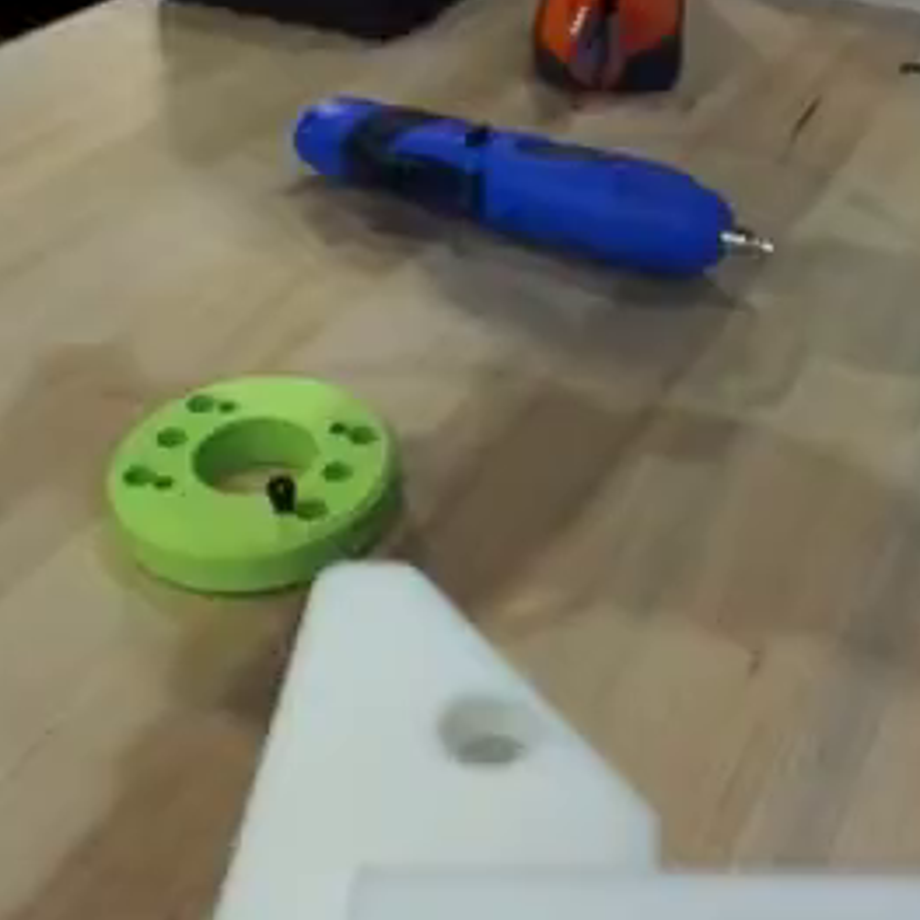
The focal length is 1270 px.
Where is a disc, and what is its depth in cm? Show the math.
Location: (236, 536)
Opposite edges: (106, 486), (397, 486)
Size in the image = 397 - 106 = 291 px
Physical size: about 8.7 cm
Depth = focal length * physical size / size in the image = 1270 * 8.7 / 291 = 38.0 cm
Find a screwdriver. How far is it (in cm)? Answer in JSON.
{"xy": [603, 204], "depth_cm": 52.1}
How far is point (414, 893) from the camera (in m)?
0.101
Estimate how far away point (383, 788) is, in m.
0.124
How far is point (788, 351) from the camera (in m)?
0.506
